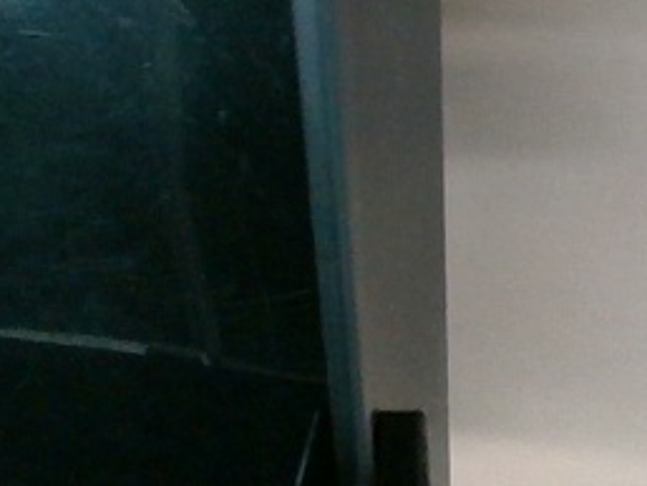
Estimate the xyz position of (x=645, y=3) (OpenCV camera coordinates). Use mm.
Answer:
(90, -67, 259)

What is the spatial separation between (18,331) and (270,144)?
10.0cm

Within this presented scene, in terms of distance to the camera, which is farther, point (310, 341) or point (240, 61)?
point (310, 341)

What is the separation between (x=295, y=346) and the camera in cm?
26.0

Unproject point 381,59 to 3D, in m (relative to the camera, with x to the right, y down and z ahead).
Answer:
(0.008, -0.025, 0.131)

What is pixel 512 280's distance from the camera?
0.32 meters

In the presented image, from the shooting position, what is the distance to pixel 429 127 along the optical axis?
0.16m

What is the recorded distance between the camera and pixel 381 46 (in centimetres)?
13.1

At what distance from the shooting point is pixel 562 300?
0.32 meters

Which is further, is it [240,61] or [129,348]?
[129,348]

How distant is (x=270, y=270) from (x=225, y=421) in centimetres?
4.4

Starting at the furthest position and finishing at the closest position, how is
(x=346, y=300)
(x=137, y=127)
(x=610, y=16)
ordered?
(x=610, y=16), (x=137, y=127), (x=346, y=300)

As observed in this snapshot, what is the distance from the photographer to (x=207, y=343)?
0.27 meters

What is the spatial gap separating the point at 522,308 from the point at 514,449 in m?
0.06

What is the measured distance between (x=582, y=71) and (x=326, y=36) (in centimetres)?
18.5

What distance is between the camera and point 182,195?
247 millimetres

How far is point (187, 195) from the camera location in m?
0.25

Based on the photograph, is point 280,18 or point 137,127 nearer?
point 280,18

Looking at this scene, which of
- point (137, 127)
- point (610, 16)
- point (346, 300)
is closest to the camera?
point (346, 300)

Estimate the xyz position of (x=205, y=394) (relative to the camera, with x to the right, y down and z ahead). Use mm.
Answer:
(-30, 39, 270)

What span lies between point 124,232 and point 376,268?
5.35 inches

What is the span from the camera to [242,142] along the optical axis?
23.4 centimetres

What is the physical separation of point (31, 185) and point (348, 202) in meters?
0.16
